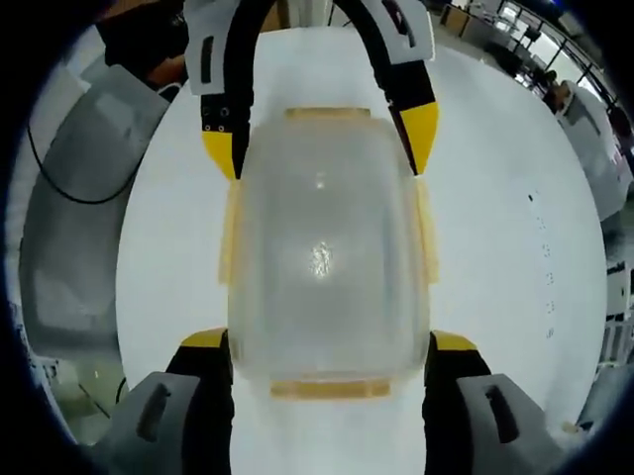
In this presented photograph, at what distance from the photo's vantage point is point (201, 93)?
0.254 ft

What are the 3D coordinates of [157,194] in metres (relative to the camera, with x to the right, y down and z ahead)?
(-0.206, -0.057, 0.192)

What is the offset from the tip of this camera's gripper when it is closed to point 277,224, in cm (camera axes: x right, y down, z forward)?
(-4.1, -6.6, 0.3)

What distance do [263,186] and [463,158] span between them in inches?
9.18

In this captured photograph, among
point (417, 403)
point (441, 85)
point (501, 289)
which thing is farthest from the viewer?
point (441, 85)

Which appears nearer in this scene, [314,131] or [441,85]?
[314,131]

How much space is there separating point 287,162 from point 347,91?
0.589 ft

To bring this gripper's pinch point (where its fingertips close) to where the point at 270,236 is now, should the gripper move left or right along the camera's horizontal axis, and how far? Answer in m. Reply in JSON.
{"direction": "left", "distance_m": 0.045}

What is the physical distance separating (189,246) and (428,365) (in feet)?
0.705

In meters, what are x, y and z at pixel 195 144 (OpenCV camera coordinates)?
(-0.163, -0.121, 0.209)

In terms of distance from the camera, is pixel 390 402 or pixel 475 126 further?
pixel 475 126

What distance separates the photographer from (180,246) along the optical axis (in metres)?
0.177

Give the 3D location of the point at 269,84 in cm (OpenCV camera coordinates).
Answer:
(-8.0, -22.7, 23.5)

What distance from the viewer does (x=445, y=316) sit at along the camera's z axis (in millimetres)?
161

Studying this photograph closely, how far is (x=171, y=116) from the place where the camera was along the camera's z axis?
0.230 meters

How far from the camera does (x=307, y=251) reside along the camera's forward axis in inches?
5.01

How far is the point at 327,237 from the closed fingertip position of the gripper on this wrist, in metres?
0.058

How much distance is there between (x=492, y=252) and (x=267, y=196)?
230 mm

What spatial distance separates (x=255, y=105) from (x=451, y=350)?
1.022 ft

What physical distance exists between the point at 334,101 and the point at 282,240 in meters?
0.202

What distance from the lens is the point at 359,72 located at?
243 mm

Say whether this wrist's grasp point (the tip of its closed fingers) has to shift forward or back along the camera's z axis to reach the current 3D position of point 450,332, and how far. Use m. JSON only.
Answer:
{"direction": "forward", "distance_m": 0.030}

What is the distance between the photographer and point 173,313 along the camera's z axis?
0.160m

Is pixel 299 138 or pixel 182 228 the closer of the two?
pixel 299 138

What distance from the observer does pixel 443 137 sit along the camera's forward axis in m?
0.212

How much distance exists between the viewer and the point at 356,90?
0.752ft

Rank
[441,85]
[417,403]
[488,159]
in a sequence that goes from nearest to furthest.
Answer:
[417,403], [488,159], [441,85]
